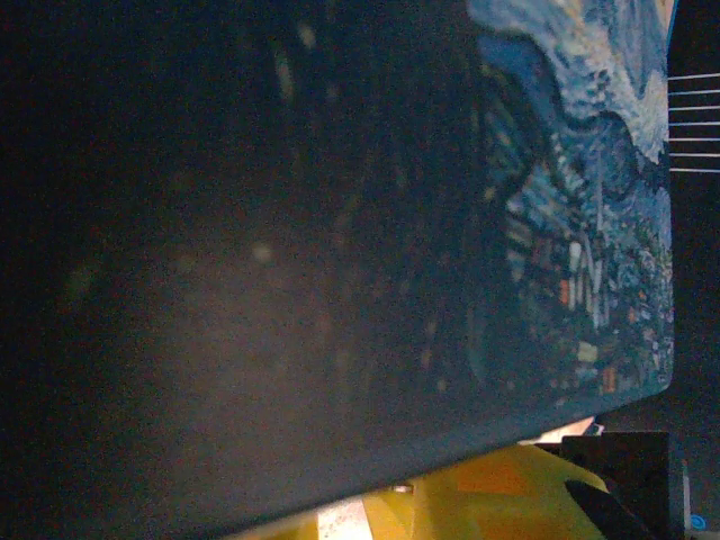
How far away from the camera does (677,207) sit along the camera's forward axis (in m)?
0.549

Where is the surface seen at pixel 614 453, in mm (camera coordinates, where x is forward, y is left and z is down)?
(154, -90, 65)

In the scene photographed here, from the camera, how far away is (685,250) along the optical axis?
1.797 feet

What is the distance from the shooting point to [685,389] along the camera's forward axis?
55.8 cm

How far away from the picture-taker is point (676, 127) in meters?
0.543

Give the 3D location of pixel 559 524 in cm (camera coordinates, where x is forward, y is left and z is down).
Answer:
(5.3, -2.4, 3.1)

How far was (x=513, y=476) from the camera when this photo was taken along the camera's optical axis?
64 millimetres

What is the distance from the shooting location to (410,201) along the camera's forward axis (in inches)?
2.80

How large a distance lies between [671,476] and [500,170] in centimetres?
12.8

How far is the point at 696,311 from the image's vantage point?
544 mm

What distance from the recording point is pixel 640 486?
143 millimetres

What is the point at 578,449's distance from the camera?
0.164m

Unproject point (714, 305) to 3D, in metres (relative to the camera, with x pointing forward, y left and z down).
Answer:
(0.532, -0.436, 0.044)
